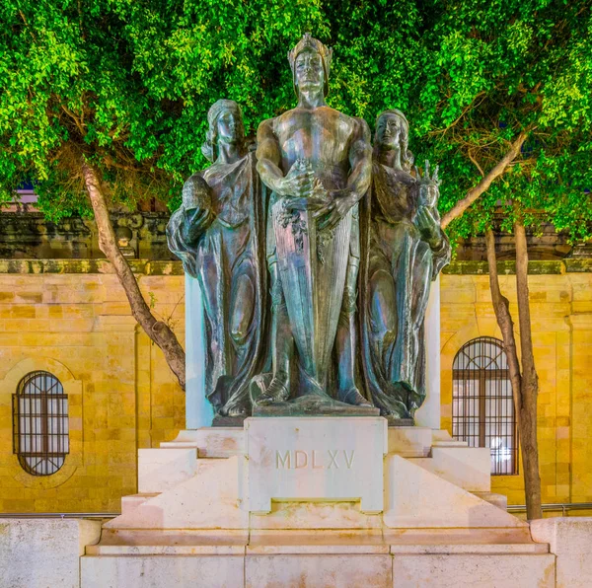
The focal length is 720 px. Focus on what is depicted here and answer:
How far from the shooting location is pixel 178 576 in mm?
3781

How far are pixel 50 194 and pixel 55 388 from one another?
5.98 meters

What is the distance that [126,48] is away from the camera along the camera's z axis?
10.1m

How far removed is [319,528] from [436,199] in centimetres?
219

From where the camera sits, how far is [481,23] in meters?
9.72

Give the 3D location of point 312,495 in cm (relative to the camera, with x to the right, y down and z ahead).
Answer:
(9, 110, 391)

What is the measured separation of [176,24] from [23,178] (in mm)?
4791

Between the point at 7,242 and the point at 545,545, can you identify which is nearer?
the point at 545,545

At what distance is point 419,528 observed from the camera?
3.96 meters

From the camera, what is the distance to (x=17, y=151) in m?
10.5

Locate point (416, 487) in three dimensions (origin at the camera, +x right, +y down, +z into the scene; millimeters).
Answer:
(666, 1068, 3969)

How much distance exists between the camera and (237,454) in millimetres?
4336

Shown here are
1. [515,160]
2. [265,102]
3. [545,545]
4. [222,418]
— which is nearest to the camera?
[545,545]

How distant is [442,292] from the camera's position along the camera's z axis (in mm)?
17188

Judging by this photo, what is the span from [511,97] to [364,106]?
2871 mm

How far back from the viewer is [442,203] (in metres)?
11.3

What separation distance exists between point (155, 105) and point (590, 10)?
6187 mm

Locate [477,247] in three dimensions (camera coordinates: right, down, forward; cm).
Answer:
(443, -115, 1761)

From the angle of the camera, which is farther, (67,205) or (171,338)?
(67,205)

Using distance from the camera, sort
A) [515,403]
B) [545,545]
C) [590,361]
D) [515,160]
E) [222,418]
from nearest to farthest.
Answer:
[545,545] < [222,418] < [515,160] < [515,403] < [590,361]

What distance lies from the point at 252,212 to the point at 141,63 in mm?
5763

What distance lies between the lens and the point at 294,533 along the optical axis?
3928 mm
